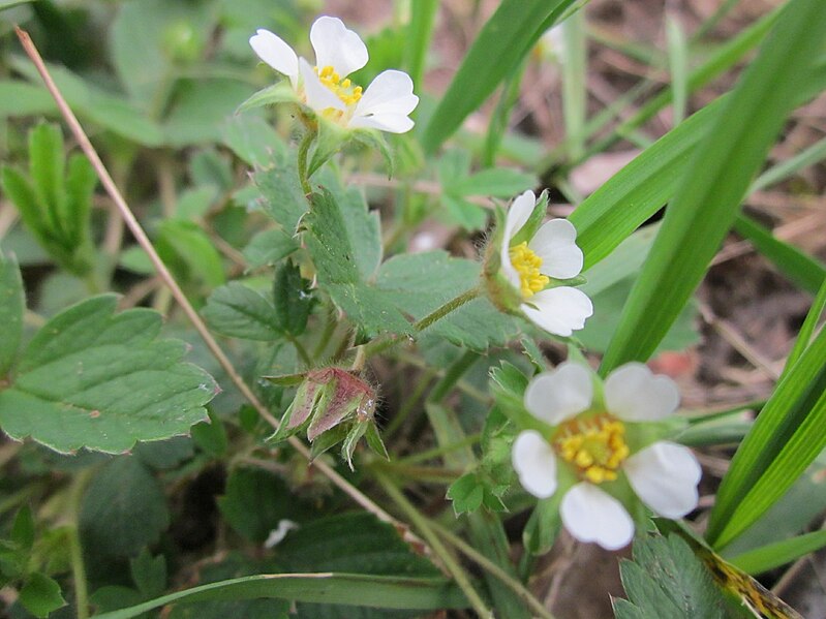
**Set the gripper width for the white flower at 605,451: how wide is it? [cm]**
About 1.2cm.

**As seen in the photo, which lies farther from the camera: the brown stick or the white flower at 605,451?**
The brown stick.

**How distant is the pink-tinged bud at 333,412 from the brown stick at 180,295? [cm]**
About 2.4cm.

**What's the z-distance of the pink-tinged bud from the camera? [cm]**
About 8.0cm.

